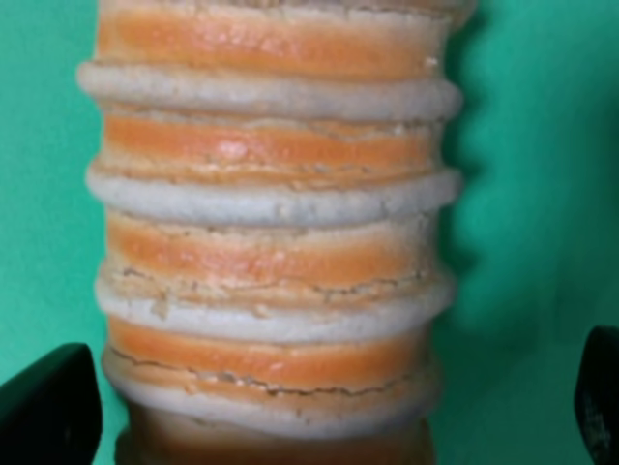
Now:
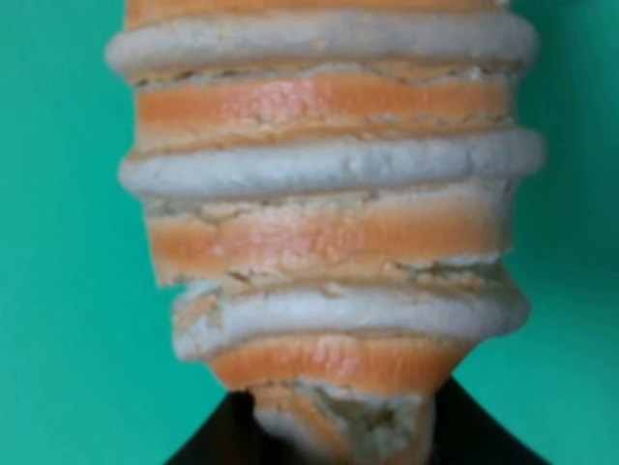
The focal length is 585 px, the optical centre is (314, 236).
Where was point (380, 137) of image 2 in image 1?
moved
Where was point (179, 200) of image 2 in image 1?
moved
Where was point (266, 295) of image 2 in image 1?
moved
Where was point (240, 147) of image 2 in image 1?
moved
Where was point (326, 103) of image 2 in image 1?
moved
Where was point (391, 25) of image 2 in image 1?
moved
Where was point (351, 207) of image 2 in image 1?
moved
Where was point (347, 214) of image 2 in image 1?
moved
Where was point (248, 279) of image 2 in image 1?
moved
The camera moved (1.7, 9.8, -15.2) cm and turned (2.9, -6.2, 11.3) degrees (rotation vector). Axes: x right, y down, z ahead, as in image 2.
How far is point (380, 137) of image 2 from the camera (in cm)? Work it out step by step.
In image 1: it moved, so can't triangulate
Estimated depth ≈ 7.4 cm
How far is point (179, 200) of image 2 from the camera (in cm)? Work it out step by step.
In image 1: it moved, so can't triangulate
Estimated depth ≈ 8.2 cm
